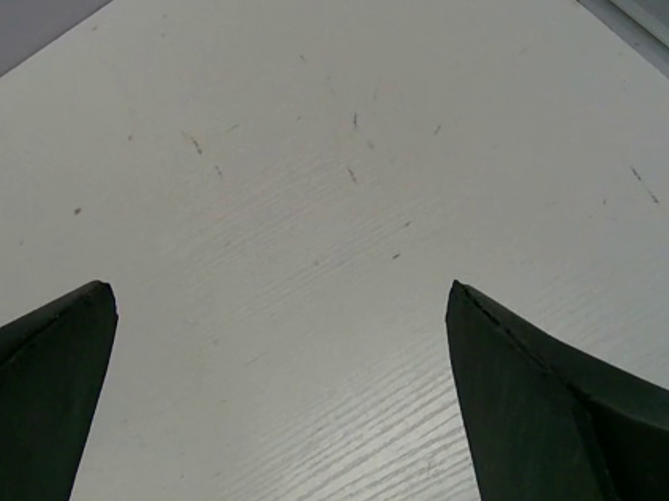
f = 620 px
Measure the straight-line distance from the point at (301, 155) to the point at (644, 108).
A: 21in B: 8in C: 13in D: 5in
B
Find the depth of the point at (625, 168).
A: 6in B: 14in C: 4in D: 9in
B
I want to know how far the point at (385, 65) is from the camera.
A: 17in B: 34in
A
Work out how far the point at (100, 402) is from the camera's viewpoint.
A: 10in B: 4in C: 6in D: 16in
D
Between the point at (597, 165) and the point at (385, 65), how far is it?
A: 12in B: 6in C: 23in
B
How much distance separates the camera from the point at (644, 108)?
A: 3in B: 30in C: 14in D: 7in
C
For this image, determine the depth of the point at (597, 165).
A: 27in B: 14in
B
